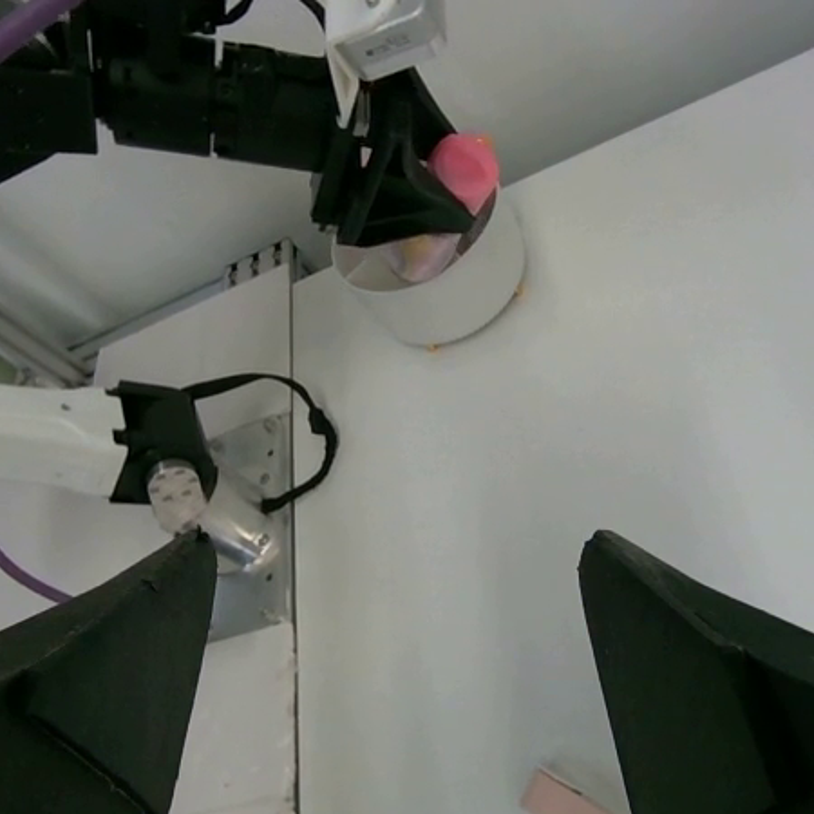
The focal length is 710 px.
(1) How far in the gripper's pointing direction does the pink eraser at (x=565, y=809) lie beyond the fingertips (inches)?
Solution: 0.8
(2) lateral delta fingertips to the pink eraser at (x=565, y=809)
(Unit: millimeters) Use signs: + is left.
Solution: -87
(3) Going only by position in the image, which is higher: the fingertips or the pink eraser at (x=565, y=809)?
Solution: the fingertips
